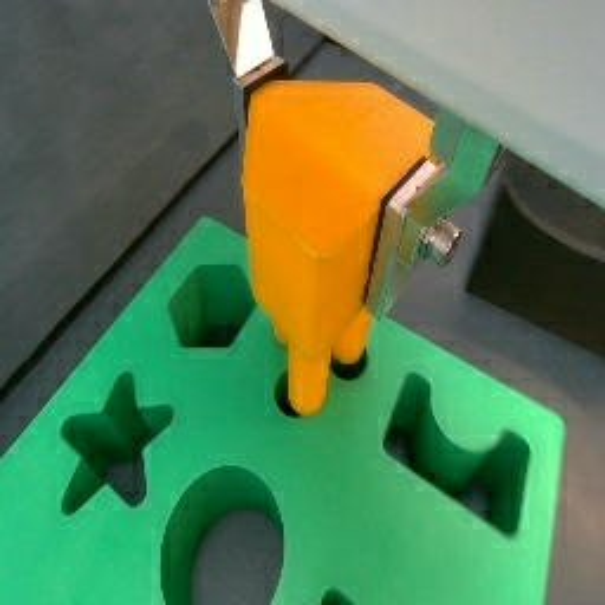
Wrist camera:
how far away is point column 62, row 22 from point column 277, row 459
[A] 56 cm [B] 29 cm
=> B
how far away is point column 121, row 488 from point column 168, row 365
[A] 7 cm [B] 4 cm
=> A
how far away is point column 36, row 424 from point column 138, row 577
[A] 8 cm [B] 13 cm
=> A
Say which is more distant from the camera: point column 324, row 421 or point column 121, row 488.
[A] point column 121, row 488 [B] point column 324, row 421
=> A
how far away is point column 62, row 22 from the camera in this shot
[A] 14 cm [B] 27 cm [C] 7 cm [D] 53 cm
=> B
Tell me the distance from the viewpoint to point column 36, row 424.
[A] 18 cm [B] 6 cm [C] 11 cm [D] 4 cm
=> A
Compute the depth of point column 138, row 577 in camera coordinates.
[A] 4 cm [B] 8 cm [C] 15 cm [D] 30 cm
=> C
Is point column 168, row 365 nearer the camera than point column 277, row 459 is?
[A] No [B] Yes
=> A
